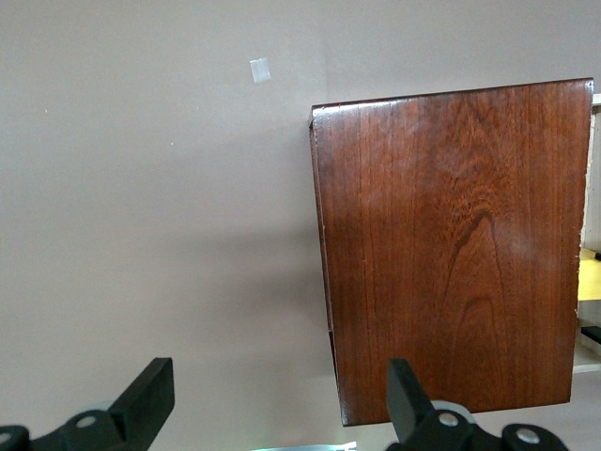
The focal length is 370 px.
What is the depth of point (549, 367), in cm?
39.0
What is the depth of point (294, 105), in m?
0.524
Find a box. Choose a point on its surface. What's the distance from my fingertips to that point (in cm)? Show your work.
Where the fingertips would meet: at (280, 367), depth: about 16.4 cm
Box: at (450, 244), depth: about 35.7 cm
Forward = object depth - fingertip depth = 35.7 - 16.4 = 19.3 cm
Right of the fingertips: about 15.5 cm
Down from the fingertips: about -4.7 cm
Straight-line distance = sqrt(forward^2 + right^2 + down^2) = sqrt(19.3^2 + 15.5^2 + (-4.7)^2) = 25.2 cm
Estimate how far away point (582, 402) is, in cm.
64.6
